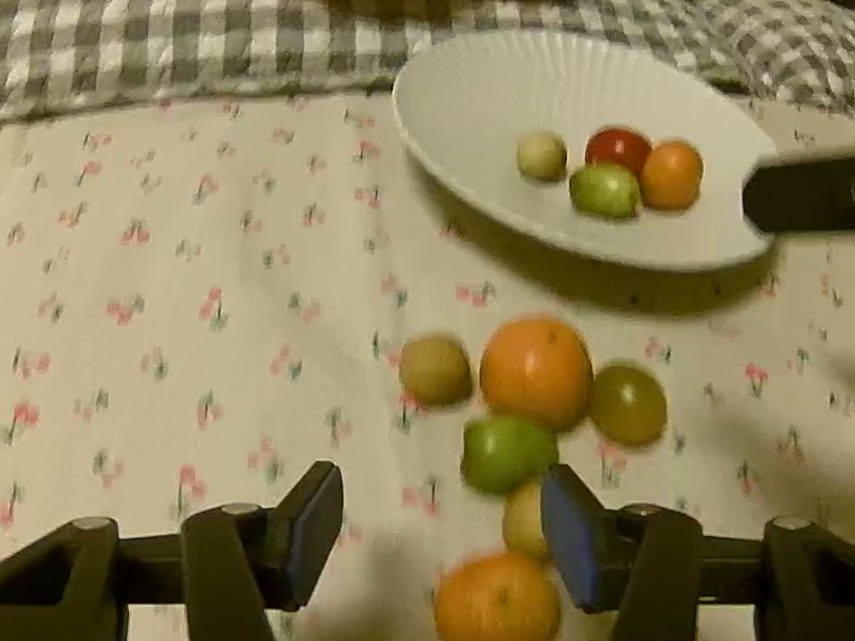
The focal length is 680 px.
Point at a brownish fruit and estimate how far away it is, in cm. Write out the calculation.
Position in the image: (436, 370)
Opposite edges: (428, 334), (440, 407)
Apparent size = sqrt((440 - 428)^2 + (407 - 334)^2) = 74 px
Actual size ≈ 2.8 cm
Distance = focal length * actual size / apparent size = 680 * 2.8 / 74 = 25.7 cm
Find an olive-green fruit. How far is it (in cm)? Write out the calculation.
Position in the image: (628, 406)
Opposite edges: (623, 446), (636, 364)
Apparent size = sqrt((636 - 623)^2 + (446 - 364)^2) = 83 px
Actual size ≈ 3.2 cm
Distance = focal length * actual size / apparent size = 680 * 3.2 / 83 = 26.2 cm
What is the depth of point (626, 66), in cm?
40.5
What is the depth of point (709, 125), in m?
0.379
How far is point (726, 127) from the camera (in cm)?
37.3
